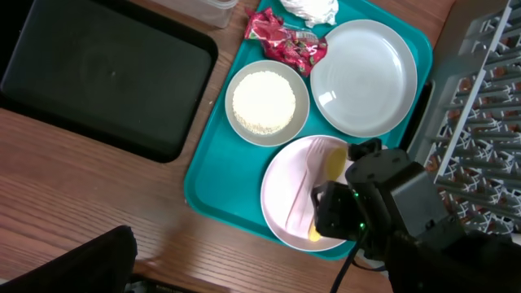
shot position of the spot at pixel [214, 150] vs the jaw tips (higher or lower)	higher
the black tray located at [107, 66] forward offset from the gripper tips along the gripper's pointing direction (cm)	32
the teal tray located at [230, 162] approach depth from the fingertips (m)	0.29
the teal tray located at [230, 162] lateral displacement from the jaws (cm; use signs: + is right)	-5
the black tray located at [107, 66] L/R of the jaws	left
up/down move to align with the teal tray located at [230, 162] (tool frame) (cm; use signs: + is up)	-13
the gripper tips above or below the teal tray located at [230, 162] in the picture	below
